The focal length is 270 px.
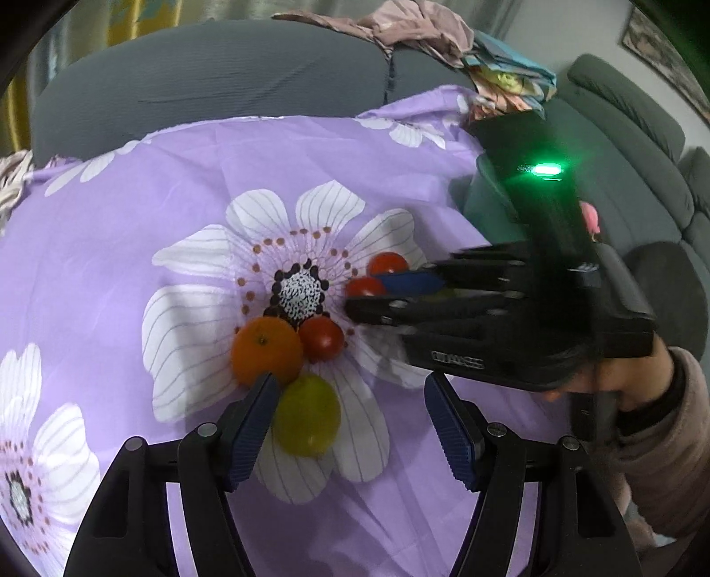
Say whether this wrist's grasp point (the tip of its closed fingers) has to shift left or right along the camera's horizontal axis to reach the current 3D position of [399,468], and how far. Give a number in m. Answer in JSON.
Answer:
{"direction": "right", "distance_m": 0.028}

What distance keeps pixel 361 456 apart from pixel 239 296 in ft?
0.41

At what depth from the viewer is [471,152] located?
447 millimetres

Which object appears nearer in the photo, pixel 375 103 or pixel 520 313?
pixel 520 313

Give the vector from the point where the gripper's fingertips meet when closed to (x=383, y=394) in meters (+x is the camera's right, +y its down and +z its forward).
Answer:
(0.020, 0.024, 0.040)

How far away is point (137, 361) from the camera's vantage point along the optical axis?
124 millimetres

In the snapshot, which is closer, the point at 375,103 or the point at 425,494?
the point at 425,494

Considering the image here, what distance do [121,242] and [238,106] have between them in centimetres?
35.1

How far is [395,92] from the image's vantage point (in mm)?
473

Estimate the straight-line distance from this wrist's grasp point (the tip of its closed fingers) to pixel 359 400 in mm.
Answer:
43

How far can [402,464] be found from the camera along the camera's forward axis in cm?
14.3

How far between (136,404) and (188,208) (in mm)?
172

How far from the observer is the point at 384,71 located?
0.43 metres

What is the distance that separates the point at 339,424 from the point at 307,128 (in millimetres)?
409

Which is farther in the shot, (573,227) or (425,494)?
(425,494)

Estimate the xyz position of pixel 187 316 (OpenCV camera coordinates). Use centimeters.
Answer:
(-10.0, 0.7, 14.2)

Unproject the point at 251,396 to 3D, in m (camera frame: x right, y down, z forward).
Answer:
(-0.038, 0.034, 0.093)

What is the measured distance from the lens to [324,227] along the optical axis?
20.1 centimetres

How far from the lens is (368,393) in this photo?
16.9 centimetres

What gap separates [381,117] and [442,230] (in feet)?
1.30

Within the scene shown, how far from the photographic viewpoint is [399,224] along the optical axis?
22.9 cm

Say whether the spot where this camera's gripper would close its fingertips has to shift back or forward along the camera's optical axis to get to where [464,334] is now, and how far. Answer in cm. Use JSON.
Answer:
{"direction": "back", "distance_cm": 2.8}

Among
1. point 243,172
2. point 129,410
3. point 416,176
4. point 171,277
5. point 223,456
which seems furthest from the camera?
point 416,176

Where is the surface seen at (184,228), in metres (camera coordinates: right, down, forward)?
(-0.144, -0.065, 0.194)

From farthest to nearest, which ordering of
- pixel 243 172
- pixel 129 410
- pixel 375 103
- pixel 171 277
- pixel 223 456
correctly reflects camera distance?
pixel 375 103 → pixel 243 172 → pixel 171 277 → pixel 129 410 → pixel 223 456

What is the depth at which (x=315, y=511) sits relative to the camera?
111 millimetres

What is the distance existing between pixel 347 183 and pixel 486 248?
6.90 inches
